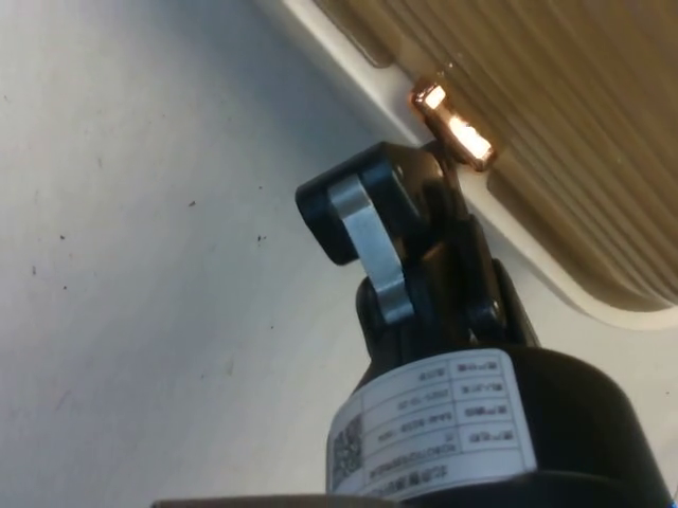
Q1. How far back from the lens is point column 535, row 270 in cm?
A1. 29.7 cm

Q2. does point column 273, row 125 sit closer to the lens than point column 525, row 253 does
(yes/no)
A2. no

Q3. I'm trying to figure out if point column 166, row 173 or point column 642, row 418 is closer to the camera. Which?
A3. point column 166, row 173

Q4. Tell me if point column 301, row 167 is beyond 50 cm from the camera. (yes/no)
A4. no

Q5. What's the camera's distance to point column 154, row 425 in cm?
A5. 40.5 cm

